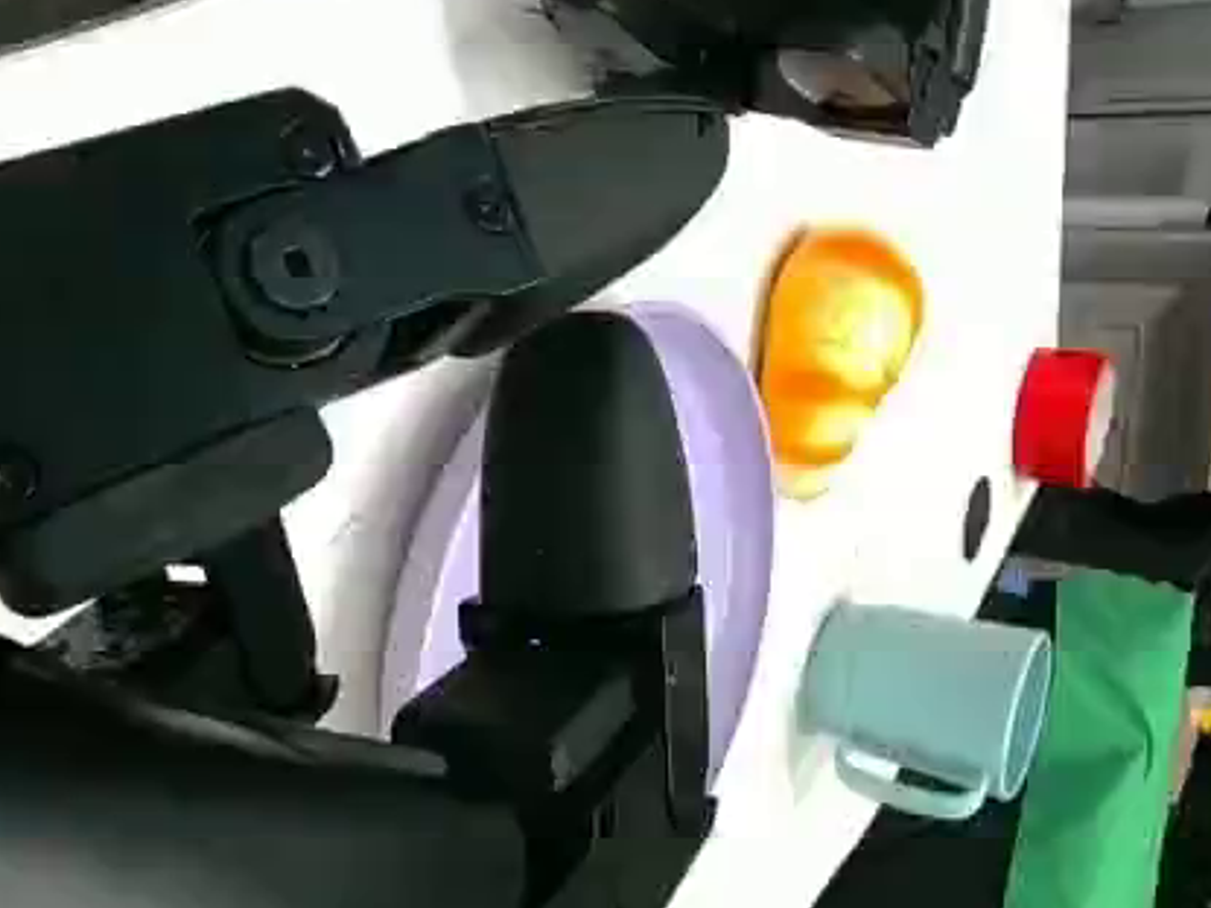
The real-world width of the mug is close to 4 inches.
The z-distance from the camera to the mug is 20 inches.
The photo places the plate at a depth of 16 inches.
